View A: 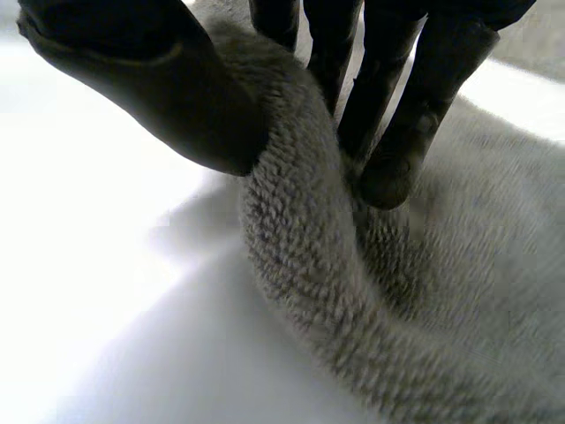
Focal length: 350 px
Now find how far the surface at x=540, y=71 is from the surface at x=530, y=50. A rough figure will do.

roughly 3 centimeters

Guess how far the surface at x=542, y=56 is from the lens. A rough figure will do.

roughly 52 centimeters

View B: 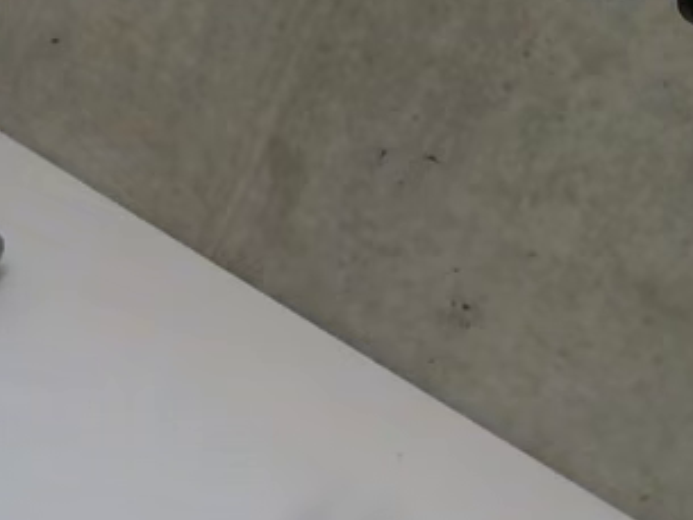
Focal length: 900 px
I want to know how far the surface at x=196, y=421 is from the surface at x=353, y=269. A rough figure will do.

roughly 20 centimeters

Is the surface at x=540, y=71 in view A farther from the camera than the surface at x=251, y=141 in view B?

no

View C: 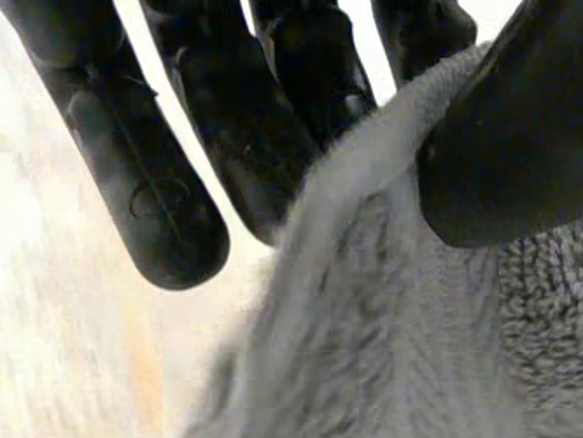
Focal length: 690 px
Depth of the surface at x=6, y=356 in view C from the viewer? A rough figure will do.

roughly 56 centimeters

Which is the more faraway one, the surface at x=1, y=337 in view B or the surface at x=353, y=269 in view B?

the surface at x=353, y=269 in view B

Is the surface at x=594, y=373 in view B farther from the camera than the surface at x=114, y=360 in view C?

yes

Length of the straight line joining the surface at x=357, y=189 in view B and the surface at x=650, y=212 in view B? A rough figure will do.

roughly 22 centimeters

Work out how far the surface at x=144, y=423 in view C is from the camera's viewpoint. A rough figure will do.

roughly 53 centimeters

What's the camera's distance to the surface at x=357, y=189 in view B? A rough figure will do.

roughly 71 centimeters

